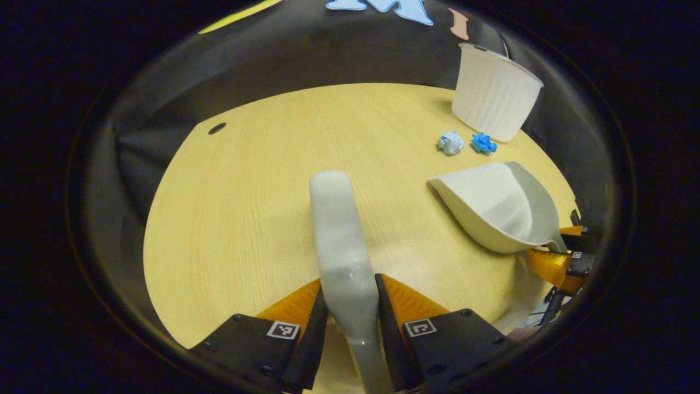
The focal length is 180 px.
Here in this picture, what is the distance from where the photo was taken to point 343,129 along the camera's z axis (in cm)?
27.7

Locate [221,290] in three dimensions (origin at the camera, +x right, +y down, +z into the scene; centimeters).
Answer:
(-15.0, 12.1, 13.2)

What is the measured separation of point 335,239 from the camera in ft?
0.372

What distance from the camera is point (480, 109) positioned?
0.255 metres

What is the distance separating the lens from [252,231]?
17.6 cm

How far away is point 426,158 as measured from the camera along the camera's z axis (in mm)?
243

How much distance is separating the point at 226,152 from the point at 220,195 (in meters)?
0.115

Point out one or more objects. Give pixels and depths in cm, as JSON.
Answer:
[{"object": "small broom", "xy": [339, 230], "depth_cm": 11.7}, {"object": "wooden desktop", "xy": [246, 191], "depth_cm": 20.8}]

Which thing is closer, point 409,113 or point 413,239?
point 413,239

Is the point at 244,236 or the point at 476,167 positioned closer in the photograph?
the point at 244,236

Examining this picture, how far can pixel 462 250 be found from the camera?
16.1 centimetres

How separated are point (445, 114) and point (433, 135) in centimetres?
15.0

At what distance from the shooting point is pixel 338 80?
1.389 feet

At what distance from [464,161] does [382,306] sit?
27.8 centimetres

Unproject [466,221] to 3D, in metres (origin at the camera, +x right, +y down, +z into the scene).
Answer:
(0.128, 0.029, 0.159)

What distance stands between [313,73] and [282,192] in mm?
455

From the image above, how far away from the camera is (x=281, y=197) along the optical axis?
0.201 metres

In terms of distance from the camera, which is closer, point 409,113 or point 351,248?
point 351,248
